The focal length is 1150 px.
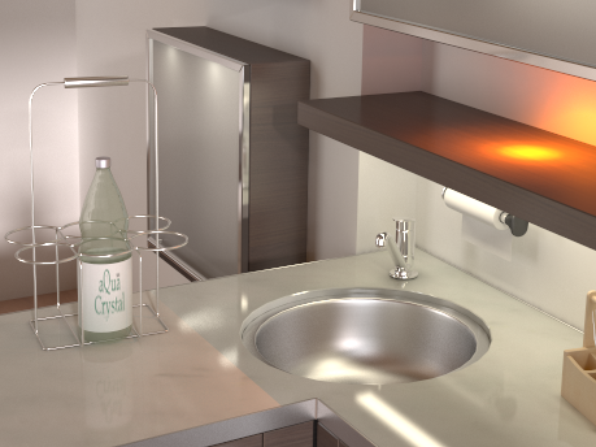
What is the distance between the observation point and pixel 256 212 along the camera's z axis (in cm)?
264

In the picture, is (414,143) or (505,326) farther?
(505,326)

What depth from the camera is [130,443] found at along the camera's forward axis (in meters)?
1.72

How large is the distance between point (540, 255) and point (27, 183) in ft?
9.64

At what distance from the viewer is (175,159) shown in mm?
2962

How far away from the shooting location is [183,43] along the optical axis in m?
2.81

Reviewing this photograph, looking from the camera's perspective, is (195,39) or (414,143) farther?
(195,39)

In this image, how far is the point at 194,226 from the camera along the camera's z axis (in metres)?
2.90

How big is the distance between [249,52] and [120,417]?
1128mm

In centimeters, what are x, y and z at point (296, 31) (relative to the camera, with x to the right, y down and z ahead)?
(0, -44, 264)

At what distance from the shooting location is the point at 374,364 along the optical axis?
232 cm

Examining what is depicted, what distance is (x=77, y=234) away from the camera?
484cm

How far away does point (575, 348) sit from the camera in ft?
6.04

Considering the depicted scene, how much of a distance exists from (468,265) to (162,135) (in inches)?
38.7

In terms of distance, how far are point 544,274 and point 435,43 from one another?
0.56m

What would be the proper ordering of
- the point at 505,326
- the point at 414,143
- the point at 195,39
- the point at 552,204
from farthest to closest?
the point at 195,39
the point at 505,326
the point at 414,143
the point at 552,204

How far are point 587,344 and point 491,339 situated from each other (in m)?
0.26

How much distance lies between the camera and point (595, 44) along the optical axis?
1531 mm

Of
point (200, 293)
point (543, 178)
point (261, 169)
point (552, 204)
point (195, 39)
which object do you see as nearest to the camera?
point (552, 204)

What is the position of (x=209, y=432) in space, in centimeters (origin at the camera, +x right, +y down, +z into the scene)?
(-13, 31, 178)

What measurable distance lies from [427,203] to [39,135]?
2517 millimetres

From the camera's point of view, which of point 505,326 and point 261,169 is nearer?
point 505,326

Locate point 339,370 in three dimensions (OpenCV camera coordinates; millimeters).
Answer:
(84, 288, 2305)
